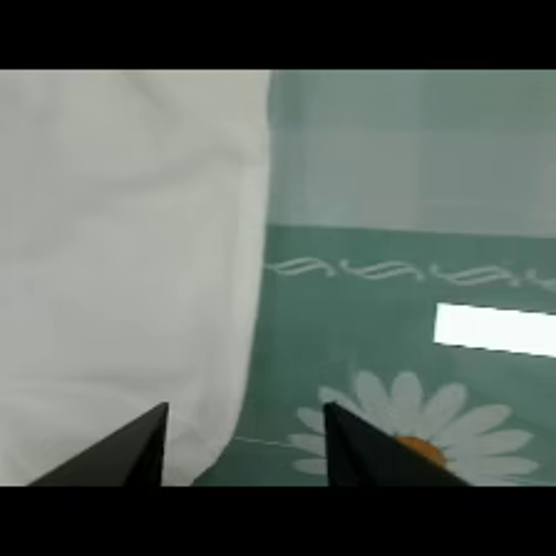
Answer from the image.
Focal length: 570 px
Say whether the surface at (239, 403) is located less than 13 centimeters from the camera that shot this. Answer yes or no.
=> no
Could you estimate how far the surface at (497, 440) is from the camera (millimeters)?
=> about 281 millimeters
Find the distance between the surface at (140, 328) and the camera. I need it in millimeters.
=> about 296 millimeters
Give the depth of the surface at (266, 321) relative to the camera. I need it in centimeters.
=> about 27.8 centimeters
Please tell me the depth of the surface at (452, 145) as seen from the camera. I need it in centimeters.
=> about 20.9 centimeters
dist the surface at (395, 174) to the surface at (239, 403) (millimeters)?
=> about 153 millimeters
